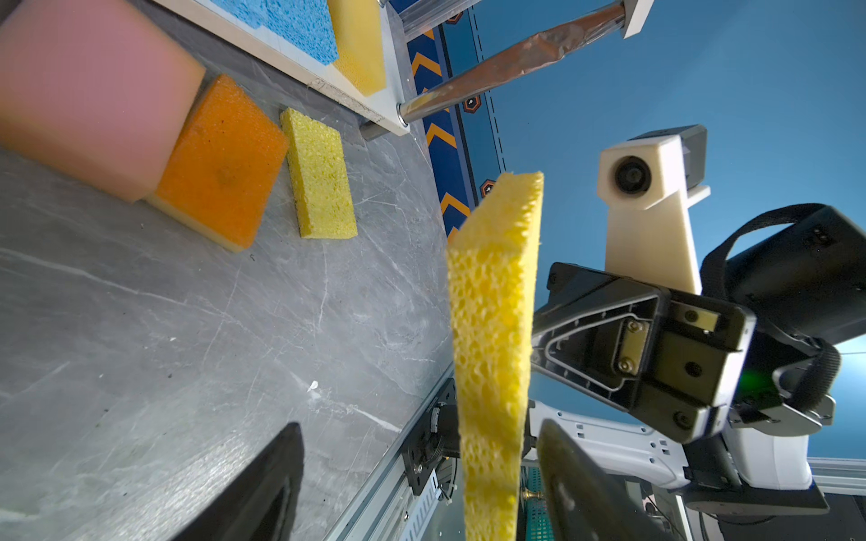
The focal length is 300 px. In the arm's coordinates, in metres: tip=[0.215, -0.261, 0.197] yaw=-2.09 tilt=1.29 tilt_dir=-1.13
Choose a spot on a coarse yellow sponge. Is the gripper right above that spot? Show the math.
Coarse yellow sponge: pixel (356, 21)
Where the gripper would land: (119, 434)
Gap right in the picture ~ 0.033 m
Gap up in the picture ~ 0.339 m
Picture right, in the arm's axes = (cos(yaw), sin(yaw)) = (cos(-2.09), sin(-2.09)) = (-0.496, -0.868)
Picture up, in the arm's axes = (-sin(yaw), cos(yaw)) = (0.868, -0.496)
Move = gap right * picture right + gap up * picture up = 0.033 * (-0.496, -0.868) + 0.339 * (0.868, -0.496) = (0.278, -0.197) m
Goal = tip + move = (0.215, -0.261) + (0.278, -0.197) = (0.493, -0.458) m
Length of the move = sqrt(0.278**2 + (-0.197)**2) = 0.341 m
Lined up (within 0.02 m)? 0.341 >= 0.02, so no
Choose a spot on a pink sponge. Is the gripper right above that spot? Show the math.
Pink sponge: pixel (100, 83)
Where the gripper would land: (119, 434)
Gap right in the picture ~ -0.074 m
Gap up in the picture ~ 0.158 m
Picture right, in the arm's axes = (cos(yaw), sin(yaw)) = (cos(-2.09), sin(-2.09)) = (-0.496, -0.868)
Picture up, in the arm's axes = (-sin(yaw), cos(yaw)) = (0.868, -0.496)
Move = gap right * picture right + gap up * picture up = -0.074 * (-0.496, -0.868) + 0.158 * (0.868, -0.496) = (0.174, -0.014) m
Goal = tip + move = (0.215, -0.261) + (0.174, -0.014) = (0.389, -0.275) m
Length of the move = sqrt(0.174**2 + (-0.014)**2) = 0.175 m
Lined up (within 0.02 m)? 0.175 >= 0.02, so no
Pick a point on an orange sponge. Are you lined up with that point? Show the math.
Orange sponge: pixel (227, 158)
Where the gripper would land: (119, 434)
Gap right in the picture ~ -0.003 m
Gap up in the picture ~ 0.172 m
Picture right, in the arm's axes = (cos(yaw), sin(yaw)) = (cos(-2.09), sin(-2.09)) = (-0.496, -0.868)
Picture up, in the arm's axes = (-sin(yaw), cos(yaw)) = (0.868, -0.496)
Move = gap right * picture right + gap up * picture up = -0.003 * (-0.496, -0.868) + 0.172 * (0.868, -0.496) = (0.151, -0.083) m
Goal = tip + move = (0.215, -0.261) + (0.151, -0.083) = (0.366, -0.344) m
Length of the move = sqrt(0.151**2 + (-0.083)**2) = 0.172 m
Lined up (within 0.02 m)? 0.172 >= 0.02, so no
